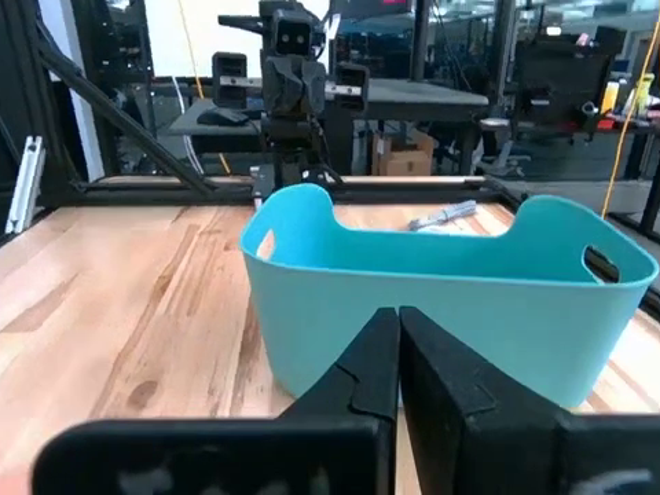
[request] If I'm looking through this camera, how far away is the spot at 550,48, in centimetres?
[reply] About 200.1 cm from the camera.
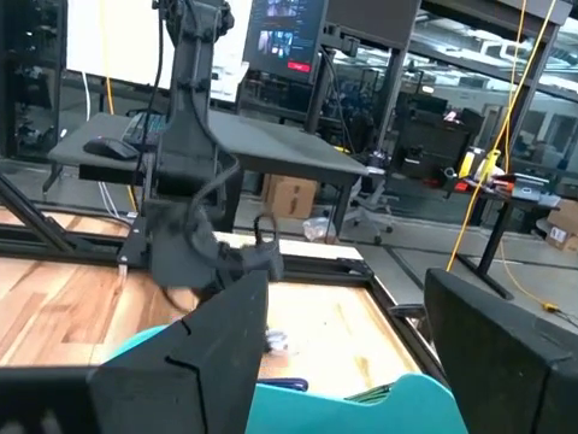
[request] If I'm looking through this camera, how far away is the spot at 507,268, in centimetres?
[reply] About 337.8 cm from the camera.
